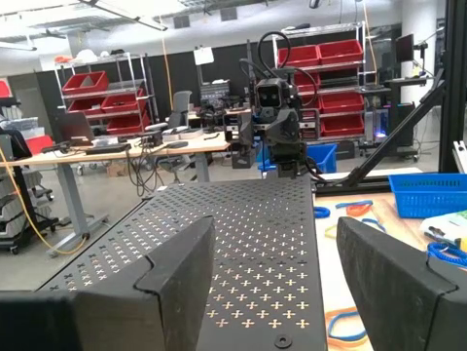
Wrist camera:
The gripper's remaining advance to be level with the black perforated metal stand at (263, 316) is 5.0 cm.
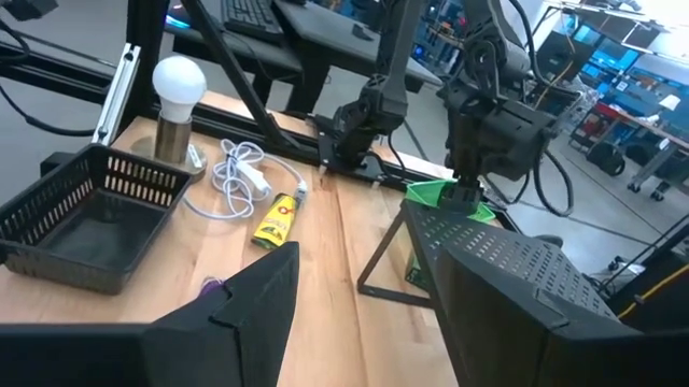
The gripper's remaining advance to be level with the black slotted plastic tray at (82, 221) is 23.0 cm.
